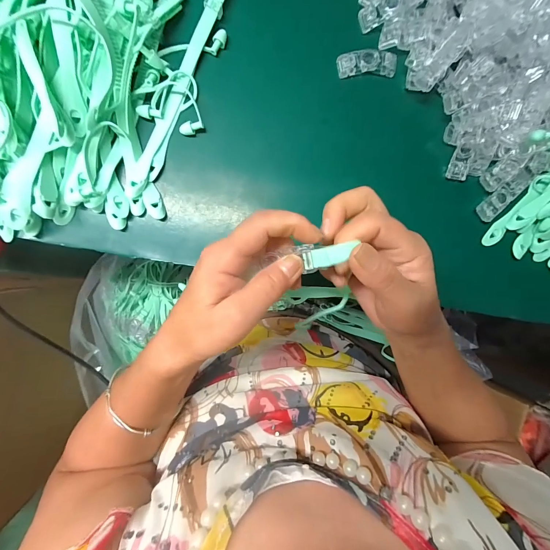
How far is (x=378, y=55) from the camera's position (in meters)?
0.283

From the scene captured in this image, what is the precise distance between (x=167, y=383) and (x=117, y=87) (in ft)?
0.849

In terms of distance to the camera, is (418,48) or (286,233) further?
(418,48)

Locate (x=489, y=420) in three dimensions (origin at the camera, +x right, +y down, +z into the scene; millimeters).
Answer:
(199, 135, 261)

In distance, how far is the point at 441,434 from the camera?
273mm

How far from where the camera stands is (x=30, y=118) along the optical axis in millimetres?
242

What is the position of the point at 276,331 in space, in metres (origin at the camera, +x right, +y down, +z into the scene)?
(0.002, 0.073, 0.367)

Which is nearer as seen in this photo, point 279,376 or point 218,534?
point 218,534

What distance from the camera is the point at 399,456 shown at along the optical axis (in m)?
0.202

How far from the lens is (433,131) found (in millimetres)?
303

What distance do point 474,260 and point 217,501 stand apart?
33.5 cm

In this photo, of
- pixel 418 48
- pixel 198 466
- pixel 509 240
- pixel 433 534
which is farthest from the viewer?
pixel 509 240

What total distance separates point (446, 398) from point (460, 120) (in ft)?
0.885

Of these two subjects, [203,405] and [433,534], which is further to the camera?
[203,405]

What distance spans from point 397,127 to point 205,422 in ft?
1.196

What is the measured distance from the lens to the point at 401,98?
11.79 inches

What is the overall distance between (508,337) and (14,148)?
53.33 inches

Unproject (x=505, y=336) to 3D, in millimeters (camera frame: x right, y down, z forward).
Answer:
(829, 220, 1016)

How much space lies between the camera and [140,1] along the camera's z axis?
252 millimetres

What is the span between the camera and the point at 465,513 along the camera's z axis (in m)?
0.168

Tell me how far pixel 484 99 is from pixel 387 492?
356 millimetres

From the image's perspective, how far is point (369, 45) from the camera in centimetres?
28.8

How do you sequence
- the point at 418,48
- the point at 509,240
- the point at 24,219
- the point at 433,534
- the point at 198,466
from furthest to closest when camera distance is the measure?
the point at 509,240 > the point at 418,48 > the point at 24,219 > the point at 198,466 > the point at 433,534
